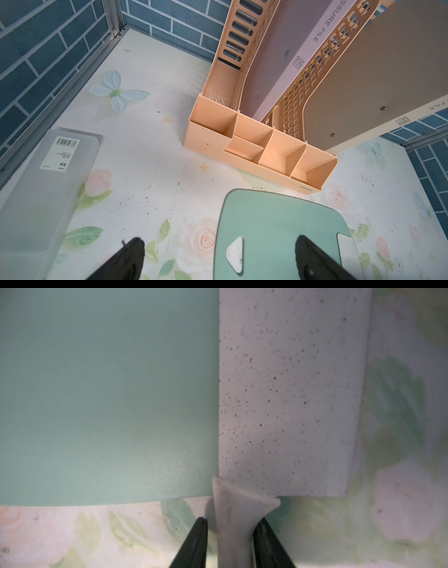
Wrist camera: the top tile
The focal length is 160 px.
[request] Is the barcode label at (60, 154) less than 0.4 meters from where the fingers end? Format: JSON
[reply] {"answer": true}
